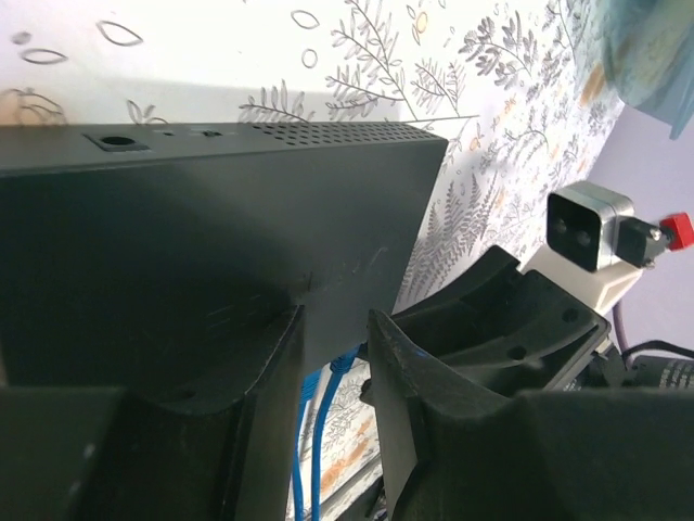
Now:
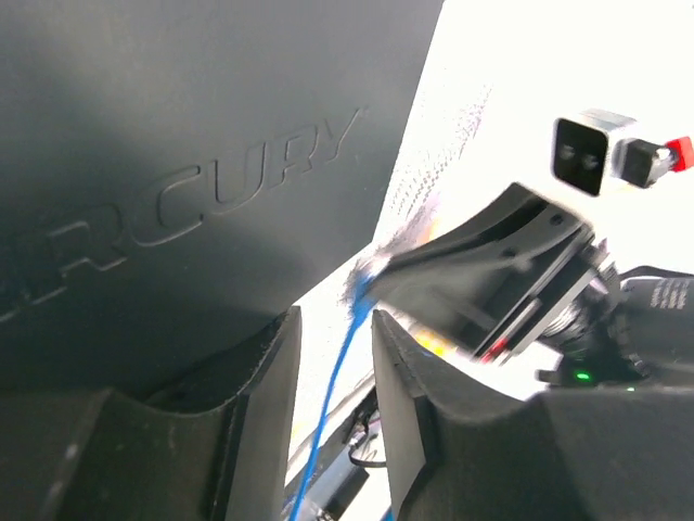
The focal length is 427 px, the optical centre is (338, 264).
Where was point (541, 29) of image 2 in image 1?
[534, 156]
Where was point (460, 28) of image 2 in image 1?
[457, 168]
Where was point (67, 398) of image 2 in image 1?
on the gripper
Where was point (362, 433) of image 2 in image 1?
[385, 508]
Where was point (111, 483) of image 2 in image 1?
on the gripper
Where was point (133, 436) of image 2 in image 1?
on the gripper
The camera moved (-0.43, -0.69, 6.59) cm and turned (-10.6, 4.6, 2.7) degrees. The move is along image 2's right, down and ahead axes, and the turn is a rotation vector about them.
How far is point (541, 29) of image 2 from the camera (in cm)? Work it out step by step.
In image 1: (534, 156)
Lens distortion: small
Without the rotation = (534, 156) rotated by (10.6, -4.6, -2.7) degrees = (498, 63)
Parallax in x = 498 - 541 = -43 px
Pixels from centre = 498 - 338 = 160 px
Depth = (focal length * move right - pixels from centre * move ahead) / parallax = (427 * (-0.43) - 160 * 6.59) / (-43) = (-183.61 - 1054.4) / (-43) = -1238.01 / (-43) = 28.8 cm
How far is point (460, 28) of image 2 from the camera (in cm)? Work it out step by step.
In image 1: (457, 168)
Lens distortion: small
Without the rotation = (457, 168) rotated by (10.6, -4.6, -2.7) degrees = (420, 78)
Parallax in y = 78 - 28 = 50 px
Pixels from centre = 78 - 264 = -186 px
Depth = (focal length * move down - pixels from centre * move ahead) / parallax = (427 * (-0.69) - (-186) * 6.59) / 50 = (-294.63 - (-1225.74)) / 50 = 931.11 / 50 = 18.6 cm
